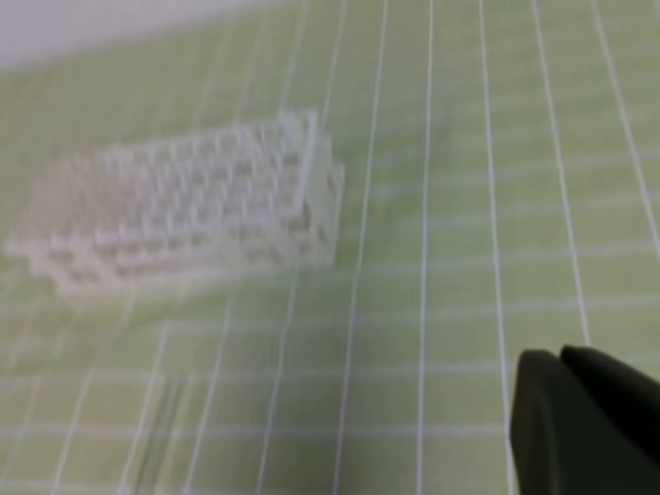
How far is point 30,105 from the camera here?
76.4 cm

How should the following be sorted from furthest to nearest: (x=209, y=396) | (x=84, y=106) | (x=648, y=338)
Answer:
(x=84, y=106), (x=209, y=396), (x=648, y=338)

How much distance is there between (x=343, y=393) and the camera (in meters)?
0.388

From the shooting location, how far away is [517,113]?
483 mm

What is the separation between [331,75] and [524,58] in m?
0.175

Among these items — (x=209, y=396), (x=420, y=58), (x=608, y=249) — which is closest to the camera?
(x=608, y=249)

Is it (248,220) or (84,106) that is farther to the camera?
(84,106)

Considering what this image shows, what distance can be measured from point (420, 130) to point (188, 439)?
0.968ft

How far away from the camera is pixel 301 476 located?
1.200ft

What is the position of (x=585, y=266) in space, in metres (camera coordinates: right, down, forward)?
(0.162, 0.001, 0.385)

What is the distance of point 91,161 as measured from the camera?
524 millimetres

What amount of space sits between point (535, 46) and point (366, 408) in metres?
0.340

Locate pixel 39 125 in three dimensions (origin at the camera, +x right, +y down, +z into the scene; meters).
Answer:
(-0.320, -0.161, 0.726)

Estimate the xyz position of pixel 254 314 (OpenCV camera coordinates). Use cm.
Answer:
(-4.6, 3.5, 44.9)

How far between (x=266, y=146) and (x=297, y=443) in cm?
20.9

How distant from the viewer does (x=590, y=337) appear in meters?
0.357

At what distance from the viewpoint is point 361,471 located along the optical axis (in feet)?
1.166

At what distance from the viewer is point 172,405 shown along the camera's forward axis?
425 millimetres

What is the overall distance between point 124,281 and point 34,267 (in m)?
0.076

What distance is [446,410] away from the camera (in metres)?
0.360

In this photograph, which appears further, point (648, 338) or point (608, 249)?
point (608, 249)

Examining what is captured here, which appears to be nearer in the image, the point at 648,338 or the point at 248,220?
the point at 648,338

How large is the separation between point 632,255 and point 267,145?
0.251 metres
